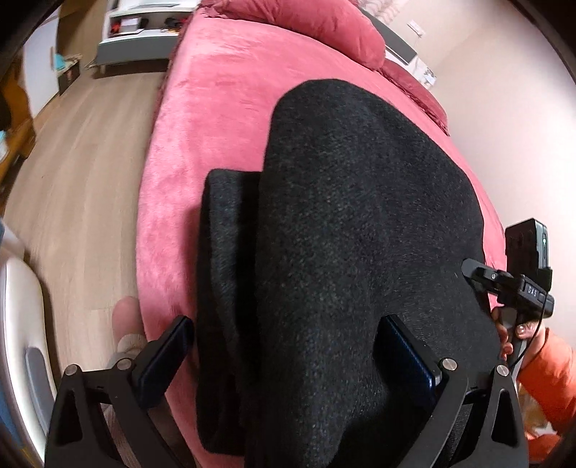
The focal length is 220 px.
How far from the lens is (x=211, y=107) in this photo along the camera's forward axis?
161mm

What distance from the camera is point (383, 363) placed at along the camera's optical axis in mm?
88

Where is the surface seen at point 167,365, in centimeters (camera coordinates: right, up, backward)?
(-4.9, -4.7, -7.3)

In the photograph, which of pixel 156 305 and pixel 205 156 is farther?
pixel 205 156

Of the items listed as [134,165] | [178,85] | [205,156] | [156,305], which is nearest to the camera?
[156,305]

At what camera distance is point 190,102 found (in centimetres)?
15.6

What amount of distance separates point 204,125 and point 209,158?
1.60 inches

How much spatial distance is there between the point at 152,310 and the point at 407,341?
0.12 meters

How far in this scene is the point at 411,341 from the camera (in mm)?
76

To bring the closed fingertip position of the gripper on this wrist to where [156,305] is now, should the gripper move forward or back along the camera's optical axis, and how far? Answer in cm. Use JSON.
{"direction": "back", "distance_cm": 3.0}

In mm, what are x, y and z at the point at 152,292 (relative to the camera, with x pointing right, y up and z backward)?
(-72, -22, -102)

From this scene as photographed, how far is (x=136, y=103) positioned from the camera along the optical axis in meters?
0.63

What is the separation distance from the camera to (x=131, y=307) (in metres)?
0.38

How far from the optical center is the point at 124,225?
47.0 centimetres

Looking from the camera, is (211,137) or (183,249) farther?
(211,137)

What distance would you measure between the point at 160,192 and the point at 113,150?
71.2cm

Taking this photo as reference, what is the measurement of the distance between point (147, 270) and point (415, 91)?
4.899 feet

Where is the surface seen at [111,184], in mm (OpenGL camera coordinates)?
(-522, 199, -485)

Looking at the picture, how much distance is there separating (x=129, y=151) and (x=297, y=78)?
624mm

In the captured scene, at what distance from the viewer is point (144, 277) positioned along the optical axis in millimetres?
104

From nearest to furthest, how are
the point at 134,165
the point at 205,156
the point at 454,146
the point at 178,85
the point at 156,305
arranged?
the point at 156,305 → the point at 205,156 → the point at 178,85 → the point at 134,165 → the point at 454,146

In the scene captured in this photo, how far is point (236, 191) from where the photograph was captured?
0.10m

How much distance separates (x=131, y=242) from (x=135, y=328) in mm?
231

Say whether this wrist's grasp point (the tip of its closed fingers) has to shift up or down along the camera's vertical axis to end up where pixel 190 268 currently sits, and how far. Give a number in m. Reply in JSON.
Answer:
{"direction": "up", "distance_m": 0.025}

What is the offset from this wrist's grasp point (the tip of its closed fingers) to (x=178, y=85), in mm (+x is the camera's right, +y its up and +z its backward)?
(-113, 209, -33)

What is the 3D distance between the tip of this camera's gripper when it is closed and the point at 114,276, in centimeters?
50.4
